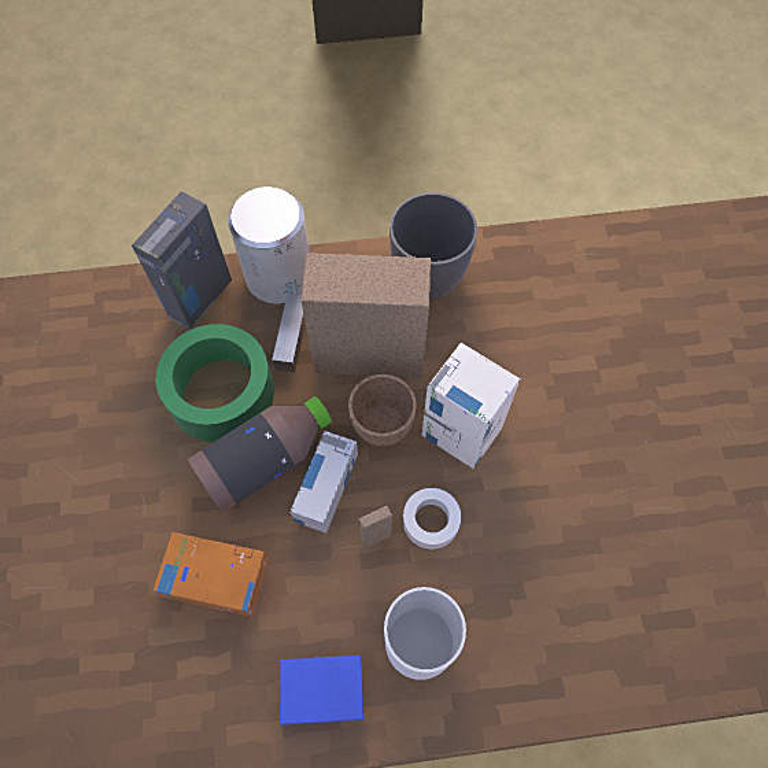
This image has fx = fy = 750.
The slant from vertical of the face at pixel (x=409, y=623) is 90 deg.
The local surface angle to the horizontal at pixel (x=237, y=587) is 0 deg.
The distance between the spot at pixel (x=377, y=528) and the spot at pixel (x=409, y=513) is 50 mm.
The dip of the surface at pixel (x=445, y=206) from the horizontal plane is 89 deg.
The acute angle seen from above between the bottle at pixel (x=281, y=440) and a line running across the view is 36 deg.
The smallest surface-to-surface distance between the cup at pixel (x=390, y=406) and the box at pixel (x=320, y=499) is 8 mm.
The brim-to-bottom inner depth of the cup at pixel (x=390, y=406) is 48 mm.
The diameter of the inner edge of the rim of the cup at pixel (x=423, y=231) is 81 mm.
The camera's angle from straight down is 25 deg.
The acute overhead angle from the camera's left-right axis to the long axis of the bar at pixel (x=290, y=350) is 82 deg.
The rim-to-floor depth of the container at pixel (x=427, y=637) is 93 mm.
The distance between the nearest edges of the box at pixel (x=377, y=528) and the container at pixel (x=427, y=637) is 65 mm.
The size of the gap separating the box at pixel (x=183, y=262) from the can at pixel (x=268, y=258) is 15 mm.
